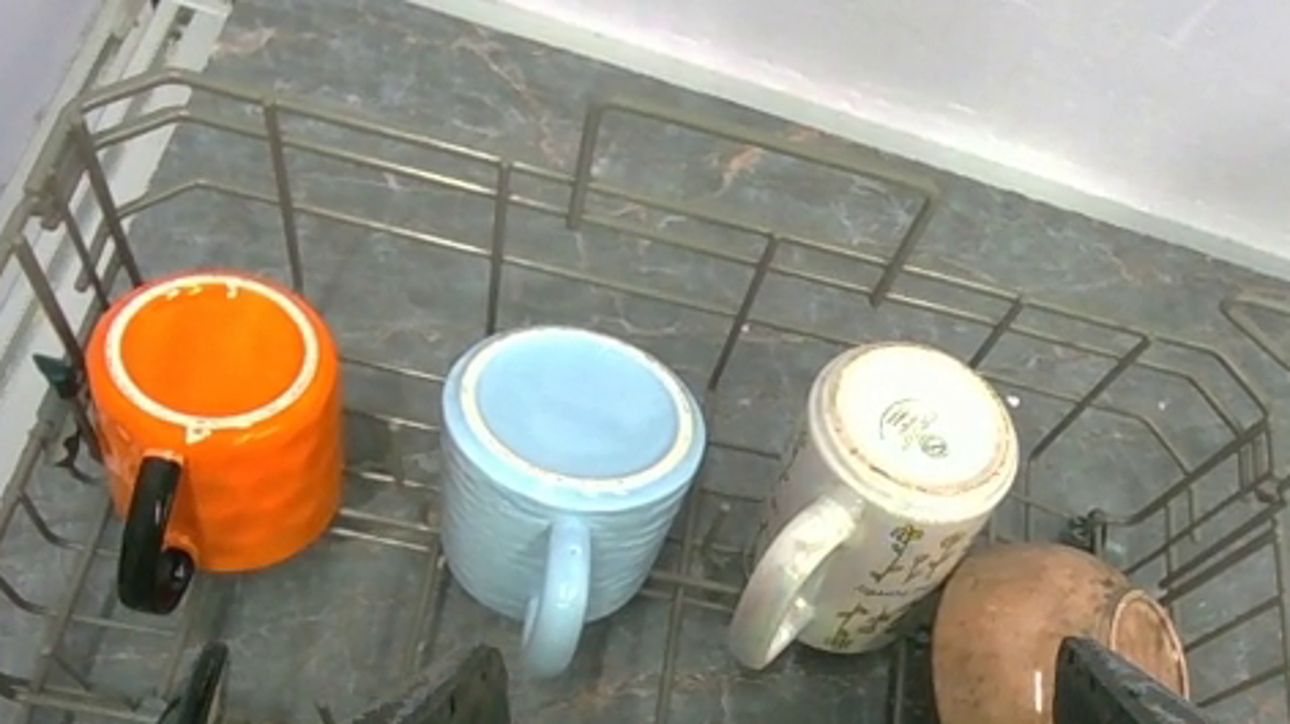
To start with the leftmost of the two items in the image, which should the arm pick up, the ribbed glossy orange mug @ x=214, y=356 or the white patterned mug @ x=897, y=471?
the ribbed glossy orange mug
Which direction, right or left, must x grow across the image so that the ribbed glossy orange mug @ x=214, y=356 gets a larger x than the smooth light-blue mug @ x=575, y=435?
left
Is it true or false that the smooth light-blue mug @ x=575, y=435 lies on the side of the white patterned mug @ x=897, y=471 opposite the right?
true
